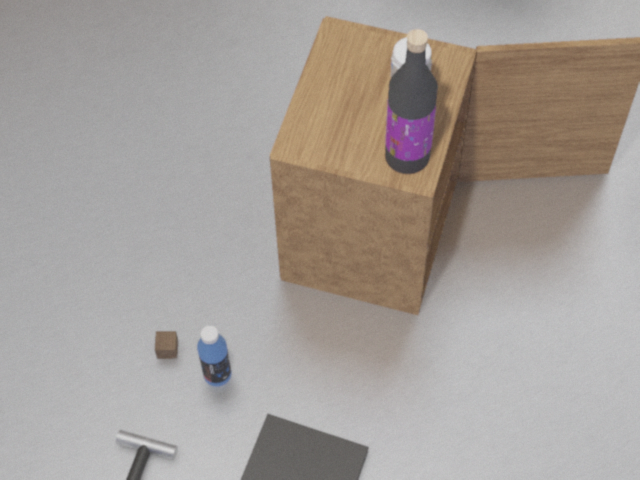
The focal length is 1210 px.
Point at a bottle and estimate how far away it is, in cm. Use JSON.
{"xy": [214, 357], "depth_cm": 217.0}
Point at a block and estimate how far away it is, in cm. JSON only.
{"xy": [166, 345], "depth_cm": 227.4}
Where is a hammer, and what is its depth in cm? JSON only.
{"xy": [144, 451], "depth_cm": 218.2}
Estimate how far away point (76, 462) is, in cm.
219.9
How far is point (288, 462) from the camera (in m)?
2.17
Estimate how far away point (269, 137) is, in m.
2.56
